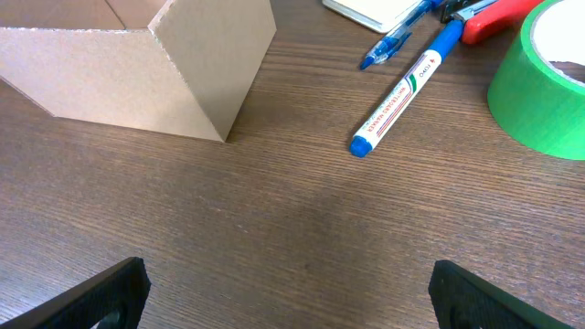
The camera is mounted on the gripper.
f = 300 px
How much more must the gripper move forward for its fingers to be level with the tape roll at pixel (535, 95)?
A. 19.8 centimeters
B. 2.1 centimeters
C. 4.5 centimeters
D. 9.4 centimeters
D

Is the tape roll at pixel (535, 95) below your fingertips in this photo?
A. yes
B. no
B

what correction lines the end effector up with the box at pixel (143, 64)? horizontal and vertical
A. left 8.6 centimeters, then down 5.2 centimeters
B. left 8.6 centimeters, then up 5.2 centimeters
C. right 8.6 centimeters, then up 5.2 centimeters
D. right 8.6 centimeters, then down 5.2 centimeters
B

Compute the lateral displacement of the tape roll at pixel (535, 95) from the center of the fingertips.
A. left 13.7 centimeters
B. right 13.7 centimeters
B

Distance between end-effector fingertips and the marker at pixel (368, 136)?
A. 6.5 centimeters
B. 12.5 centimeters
B

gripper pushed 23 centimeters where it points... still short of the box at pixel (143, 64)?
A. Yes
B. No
B

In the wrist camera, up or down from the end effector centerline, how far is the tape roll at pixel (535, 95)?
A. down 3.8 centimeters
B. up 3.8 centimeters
B

